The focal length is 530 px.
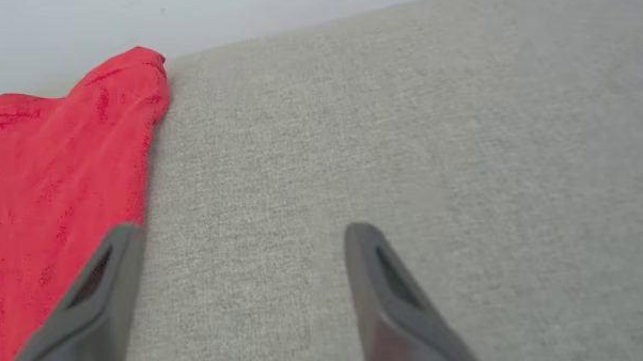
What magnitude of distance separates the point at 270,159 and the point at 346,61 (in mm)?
94

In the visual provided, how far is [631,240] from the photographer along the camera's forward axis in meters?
0.208

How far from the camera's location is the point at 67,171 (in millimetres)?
268

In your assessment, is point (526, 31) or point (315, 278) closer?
point (315, 278)

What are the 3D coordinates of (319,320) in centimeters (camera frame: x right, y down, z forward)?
(-0.1, 5.2, 19.3)

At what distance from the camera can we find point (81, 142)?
284 millimetres

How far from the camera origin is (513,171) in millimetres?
239

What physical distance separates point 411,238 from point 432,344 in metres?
0.138

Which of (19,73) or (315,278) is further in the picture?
(19,73)

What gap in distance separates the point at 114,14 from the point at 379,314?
492mm

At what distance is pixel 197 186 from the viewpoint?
0.252 meters

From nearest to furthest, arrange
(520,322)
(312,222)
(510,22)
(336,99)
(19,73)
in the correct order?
(520,322) < (312,222) < (336,99) < (510,22) < (19,73)

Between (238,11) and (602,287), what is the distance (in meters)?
0.416

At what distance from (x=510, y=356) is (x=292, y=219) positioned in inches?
3.89

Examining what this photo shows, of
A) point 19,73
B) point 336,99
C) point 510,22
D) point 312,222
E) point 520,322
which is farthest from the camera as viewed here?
point 19,73

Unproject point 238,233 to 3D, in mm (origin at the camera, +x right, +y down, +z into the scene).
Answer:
(-36, 23, 226)

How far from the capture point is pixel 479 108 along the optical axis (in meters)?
0.271

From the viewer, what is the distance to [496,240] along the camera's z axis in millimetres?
213

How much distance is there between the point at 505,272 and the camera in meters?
0.202

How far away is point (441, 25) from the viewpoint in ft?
1.113

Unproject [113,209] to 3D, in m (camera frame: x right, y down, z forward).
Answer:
(-0.098, 0.013, 0.235)

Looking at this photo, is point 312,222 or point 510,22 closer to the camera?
point 312,222

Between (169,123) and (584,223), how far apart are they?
0.692 feet
